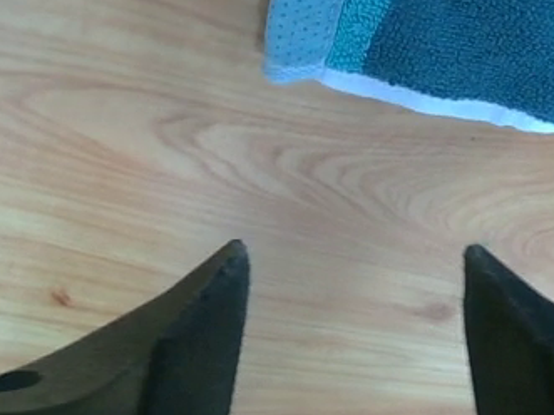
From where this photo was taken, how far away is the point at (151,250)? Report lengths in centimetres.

20.2 centimetres.

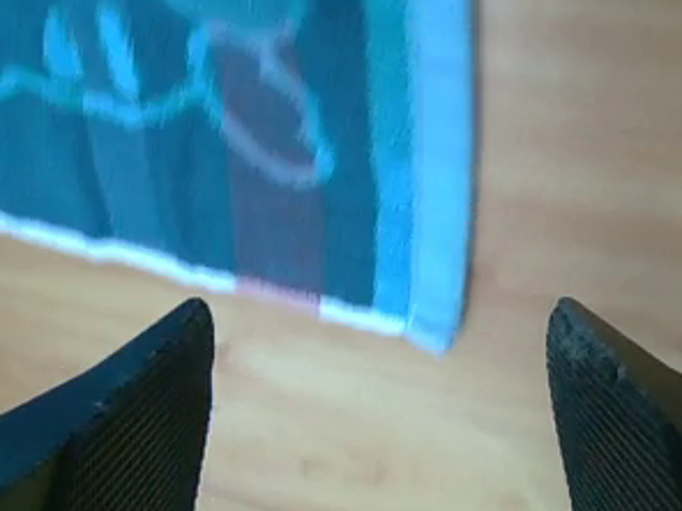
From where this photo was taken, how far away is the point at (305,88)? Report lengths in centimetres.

22.4 centimetres.

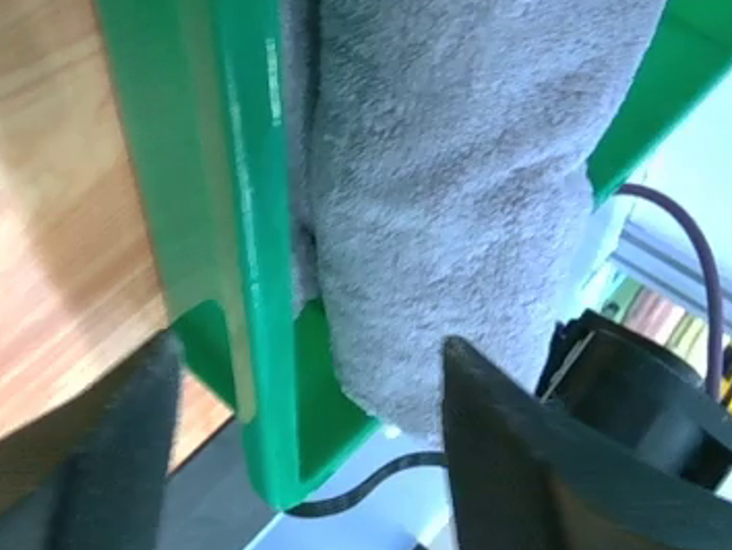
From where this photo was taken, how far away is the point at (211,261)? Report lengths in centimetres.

18.2 centimetres.

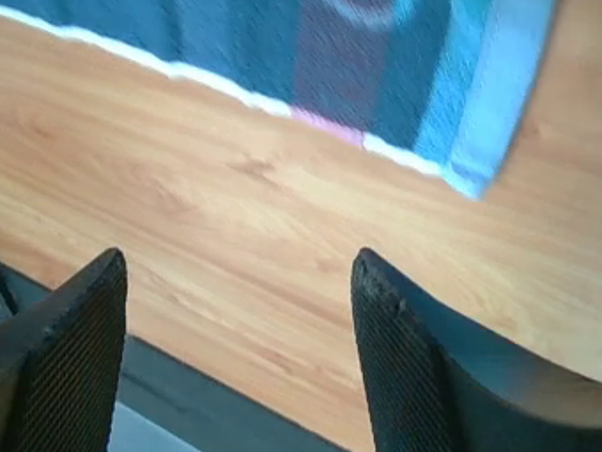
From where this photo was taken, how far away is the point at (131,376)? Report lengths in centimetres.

50.7 centimetres.

